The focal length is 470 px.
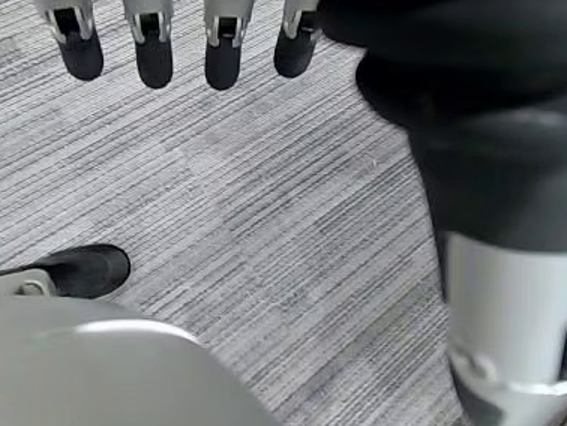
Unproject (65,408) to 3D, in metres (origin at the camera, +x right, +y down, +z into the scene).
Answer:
(-0.056, 0.050, 0.117)

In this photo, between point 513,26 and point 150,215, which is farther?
point 150,215

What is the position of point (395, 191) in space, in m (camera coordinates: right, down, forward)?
(0.180, -0.037, 0.802)

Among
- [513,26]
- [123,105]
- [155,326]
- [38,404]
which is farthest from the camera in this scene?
[123,105]

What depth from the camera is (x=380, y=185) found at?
79.0cm

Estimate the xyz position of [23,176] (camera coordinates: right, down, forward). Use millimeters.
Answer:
(-324, -45, 546)

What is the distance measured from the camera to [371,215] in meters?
0.774

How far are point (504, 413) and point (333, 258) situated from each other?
2.066ft

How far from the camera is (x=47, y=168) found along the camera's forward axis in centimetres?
56.0

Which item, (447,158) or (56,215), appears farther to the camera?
(56,215)

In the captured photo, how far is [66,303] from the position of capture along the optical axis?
0.183m

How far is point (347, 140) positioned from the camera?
0.771 meters

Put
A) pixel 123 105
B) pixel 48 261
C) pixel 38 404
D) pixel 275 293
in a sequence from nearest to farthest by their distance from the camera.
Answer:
pixel 38 404
pixel 48 261
pixel 123 105
pixel 275 293

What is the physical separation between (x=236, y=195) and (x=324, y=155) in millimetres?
166

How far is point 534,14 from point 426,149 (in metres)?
0.025

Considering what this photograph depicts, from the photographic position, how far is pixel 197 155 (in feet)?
2.140

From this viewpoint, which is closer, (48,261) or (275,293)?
(48,261)

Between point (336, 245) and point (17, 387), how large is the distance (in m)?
0.635

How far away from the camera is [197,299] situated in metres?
0.630

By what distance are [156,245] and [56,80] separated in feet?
0.842

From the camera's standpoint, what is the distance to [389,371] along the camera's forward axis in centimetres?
75.4

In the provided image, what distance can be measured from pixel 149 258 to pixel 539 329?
1.855ft

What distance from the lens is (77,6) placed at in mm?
130
